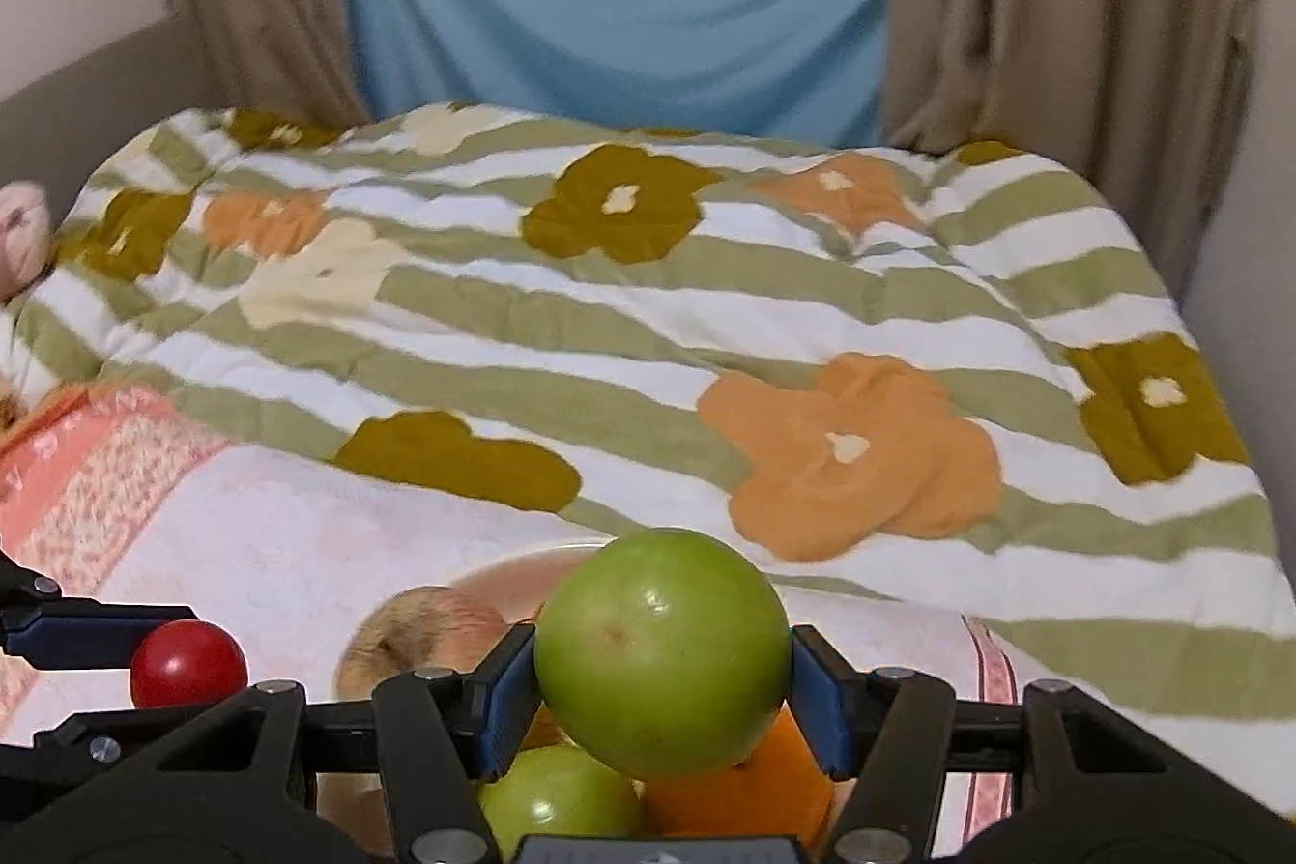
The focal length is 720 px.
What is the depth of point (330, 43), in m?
1.25
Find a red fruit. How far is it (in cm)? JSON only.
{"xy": [188, 661], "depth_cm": 14.5}
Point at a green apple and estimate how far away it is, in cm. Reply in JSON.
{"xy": [660, 648], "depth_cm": 11.8}
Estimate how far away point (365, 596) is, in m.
0.32
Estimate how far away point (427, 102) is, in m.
1.45
